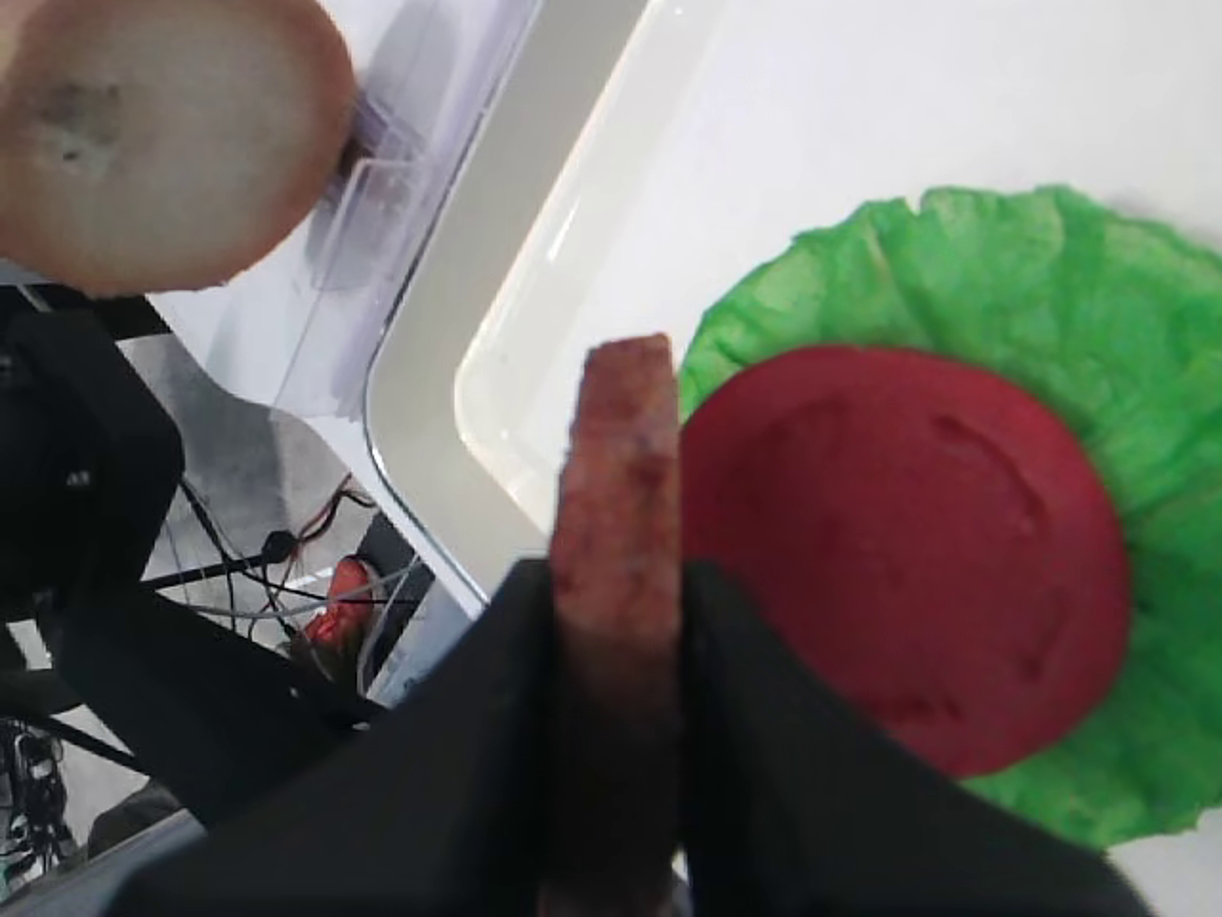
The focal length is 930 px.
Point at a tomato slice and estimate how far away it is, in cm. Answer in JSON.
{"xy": [913, 520], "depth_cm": 16.1}
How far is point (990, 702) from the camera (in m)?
0.160
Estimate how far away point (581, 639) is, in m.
0.094
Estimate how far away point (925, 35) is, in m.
0.177
